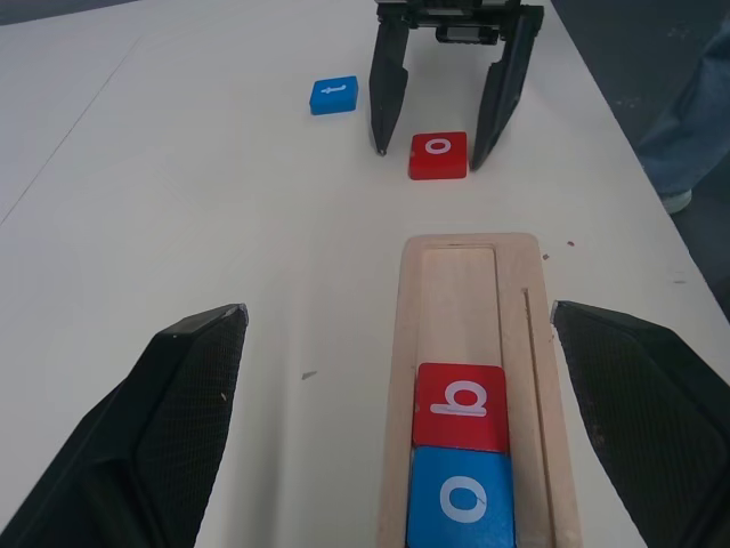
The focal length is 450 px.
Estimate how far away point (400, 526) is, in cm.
12.8
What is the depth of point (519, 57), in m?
0.213
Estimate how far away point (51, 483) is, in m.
0.055
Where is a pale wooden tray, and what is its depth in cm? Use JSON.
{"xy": [472, 301], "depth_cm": 17.7}
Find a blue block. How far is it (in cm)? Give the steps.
Location: (462, 508)
Edges: (410, 497), (512, 497)
Size in the image = 512 - 410 = 102 px
Actual size ~ 2.9 cm
Depth = focal length * actual size / size in the image = 450 * 2.9 / 102 = 12.8 cm
